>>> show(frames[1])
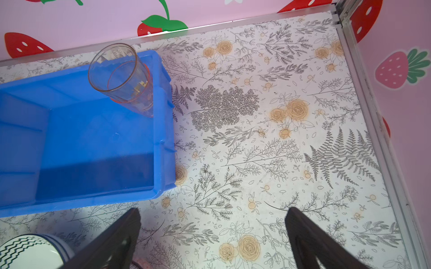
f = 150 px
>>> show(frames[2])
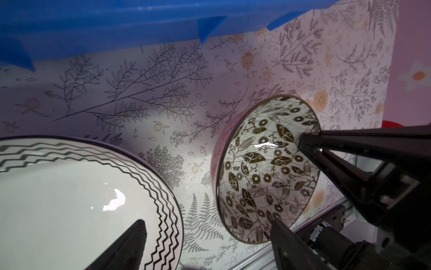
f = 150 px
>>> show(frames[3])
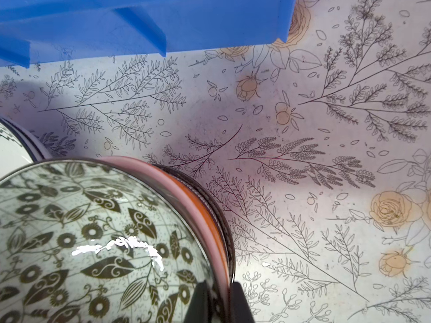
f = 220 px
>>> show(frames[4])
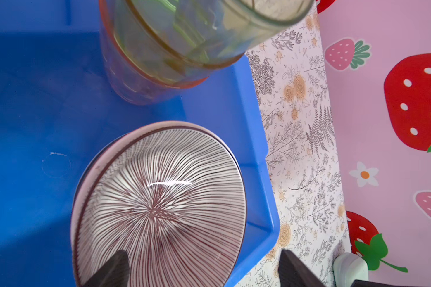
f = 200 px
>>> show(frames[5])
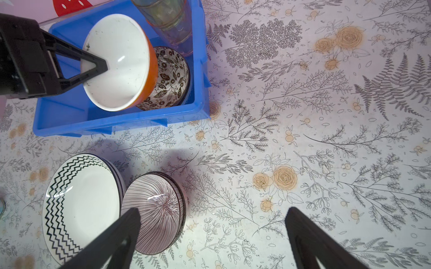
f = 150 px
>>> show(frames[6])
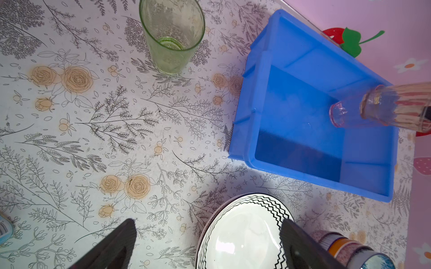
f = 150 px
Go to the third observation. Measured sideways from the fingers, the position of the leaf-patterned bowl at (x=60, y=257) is 9 cm left.
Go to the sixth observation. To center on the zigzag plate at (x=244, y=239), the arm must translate right.
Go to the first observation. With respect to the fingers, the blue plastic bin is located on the left.
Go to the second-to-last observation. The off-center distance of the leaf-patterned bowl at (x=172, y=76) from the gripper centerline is 8 cm left.
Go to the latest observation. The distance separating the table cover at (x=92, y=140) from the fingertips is 24 cm.
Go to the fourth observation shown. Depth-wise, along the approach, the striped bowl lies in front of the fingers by 6 cm.
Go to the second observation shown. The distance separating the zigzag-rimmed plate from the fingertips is 15 cm.
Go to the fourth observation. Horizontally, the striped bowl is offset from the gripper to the left.
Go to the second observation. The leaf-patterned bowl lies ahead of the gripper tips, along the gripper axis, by 8 cm.
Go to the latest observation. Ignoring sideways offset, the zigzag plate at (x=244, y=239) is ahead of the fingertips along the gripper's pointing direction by 12 cm.
